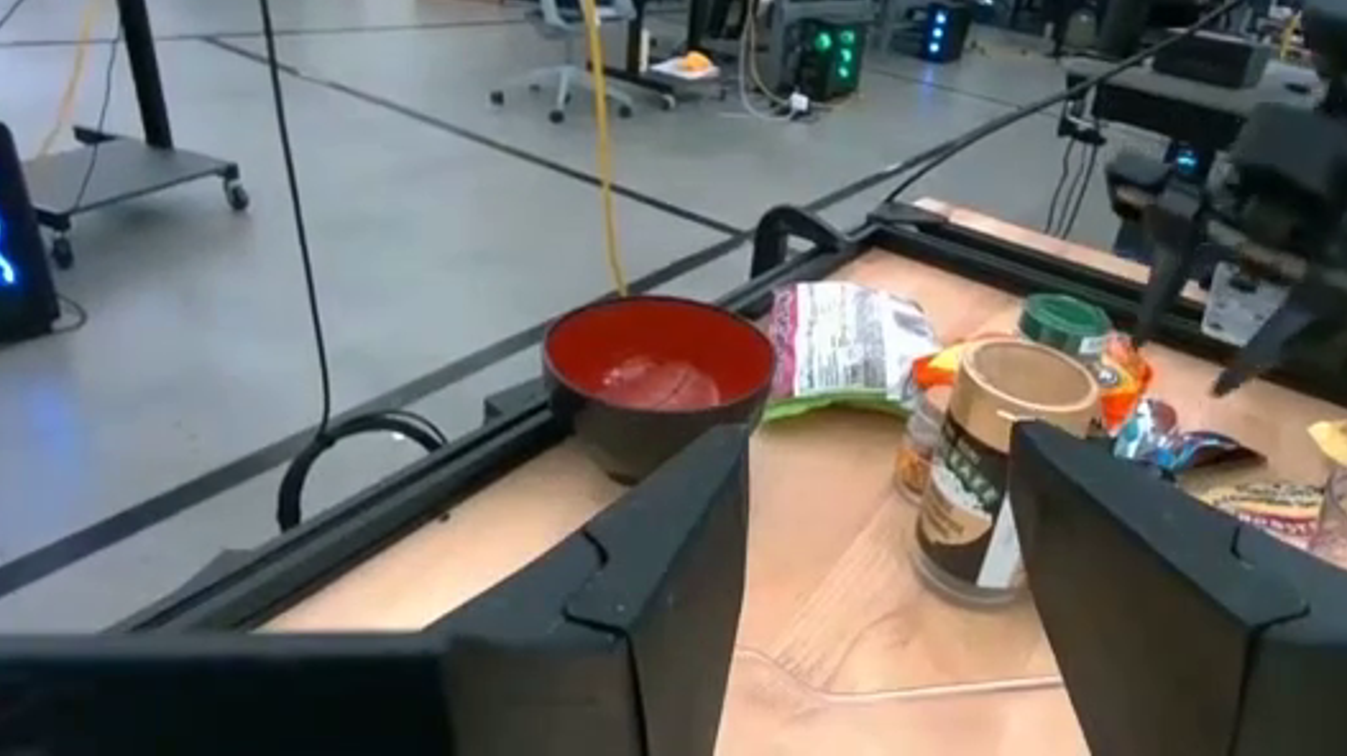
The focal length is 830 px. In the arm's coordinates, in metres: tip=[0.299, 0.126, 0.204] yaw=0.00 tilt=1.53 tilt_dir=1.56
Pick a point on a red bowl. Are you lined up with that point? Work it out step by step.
Red bowl: pixel (655, 358)
Where the gripper would land if lowered vertically: below the image
Error right in the image ≈ -0.064 m
Error up in the image ≈ 0.299 m
Image right, in the arm's axes = (cos(yaw), sin(yaw)) = (cos(0.00), sin(0.00)) = (1.000, 0.000)
Image up, in the arm's axes = (-sin(yaw), cos(yaw)) = (0.000, 1.000)
Move = error right × image right + error up × image up = -0.064 × (1.000, 0.000) + 0.299 × (0.000, 1.000) = (-0.064, 0.299) m
Target = tip + move = (0.299, 0.126) + (-0.064, 0.299) = (0.235, 0.425) m
Length of the move = √((-0.064)² + 0.299²) = 0.306 m
Lined up (within 0.02 m)? 0.306 ≥ 0.02, so no
